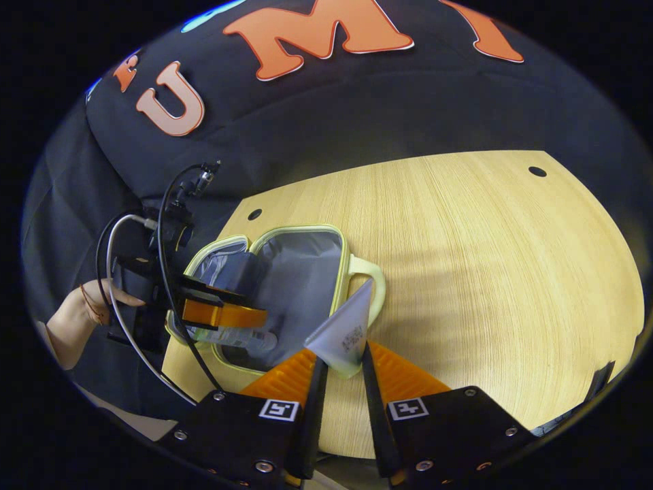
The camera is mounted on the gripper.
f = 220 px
nearer the camera? the suitcase at pixel (297, 279) or the grey-white tube at pixel (344, 330) grey-white tube
What's the 3D distance the grey-white tube at pixel (344, 330) to the suitcase at pixel (297, 279) in centimeters? Digits only. 31.1
closer one? the surface at (469, 331) / the surface at (432, 109) surface at (469, 331)
Can you tell how far the surface at (383, 370) is from the camera in centimeters? Digits only. 10.1
Compute the depth of the surface at (318, 397) in camera coordinates. Answer in centimeters. Digits only. 8.1
Looking at this photo, what's the depth of the surface at (347, 109) in centimeters? Digits only. 43.3
